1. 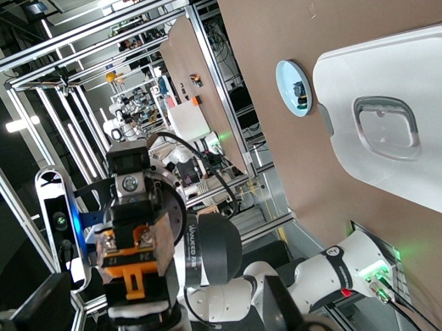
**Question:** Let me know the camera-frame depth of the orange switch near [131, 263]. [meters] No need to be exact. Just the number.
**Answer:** 0.18

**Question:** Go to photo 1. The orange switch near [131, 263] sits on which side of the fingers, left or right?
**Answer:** left

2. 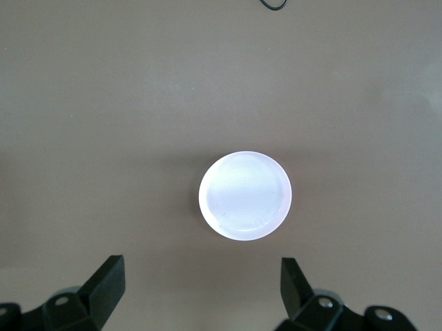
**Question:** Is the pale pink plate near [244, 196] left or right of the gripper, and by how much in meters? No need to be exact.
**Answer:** right: 0.06

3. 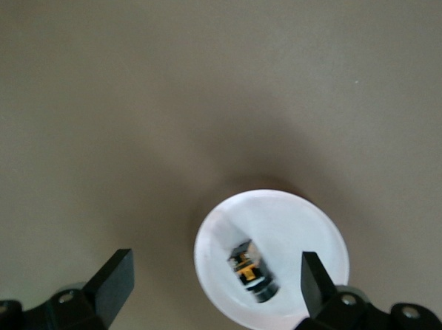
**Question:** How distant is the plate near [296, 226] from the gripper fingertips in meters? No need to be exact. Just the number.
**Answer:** 0.20

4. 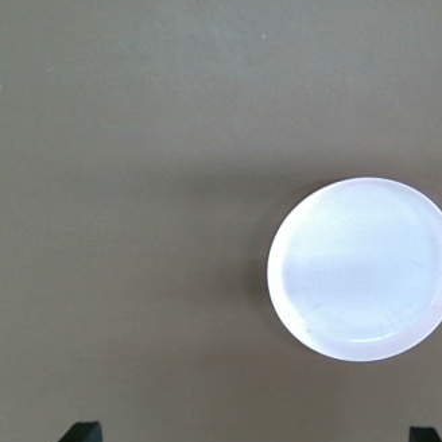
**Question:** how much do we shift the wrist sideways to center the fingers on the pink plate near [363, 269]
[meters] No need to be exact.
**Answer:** right: 0.08

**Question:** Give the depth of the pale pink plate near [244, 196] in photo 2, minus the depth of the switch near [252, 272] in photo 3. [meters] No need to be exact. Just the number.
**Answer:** 0.21

